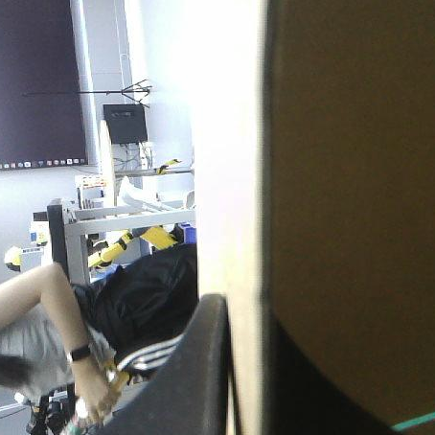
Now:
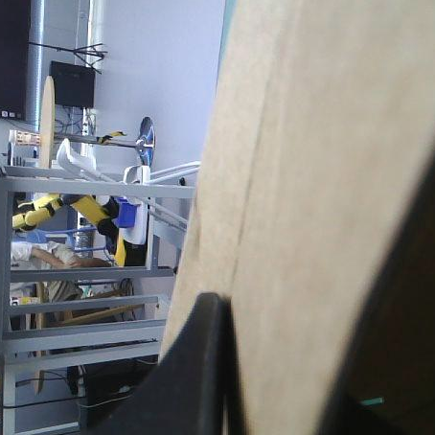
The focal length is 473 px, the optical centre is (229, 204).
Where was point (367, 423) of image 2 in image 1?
on the gripper
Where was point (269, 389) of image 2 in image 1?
moved
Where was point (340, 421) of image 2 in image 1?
on the gripper
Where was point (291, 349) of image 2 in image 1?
moved
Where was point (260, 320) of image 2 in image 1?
moved
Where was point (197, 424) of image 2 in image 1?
on the gripper
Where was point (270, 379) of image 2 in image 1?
moved
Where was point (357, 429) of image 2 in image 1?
on the gripper
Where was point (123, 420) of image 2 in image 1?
on the gripper
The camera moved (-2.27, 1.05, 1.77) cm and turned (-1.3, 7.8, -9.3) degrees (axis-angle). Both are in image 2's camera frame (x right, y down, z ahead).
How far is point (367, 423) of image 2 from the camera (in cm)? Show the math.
In image 1: it moves with the camera, so can't triangulate
Depth by eye ≈ 6.5 cm
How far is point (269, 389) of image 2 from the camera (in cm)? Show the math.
In image 1: it moved, so can't triangulate
Depth by eye ≈ 7.4 cm
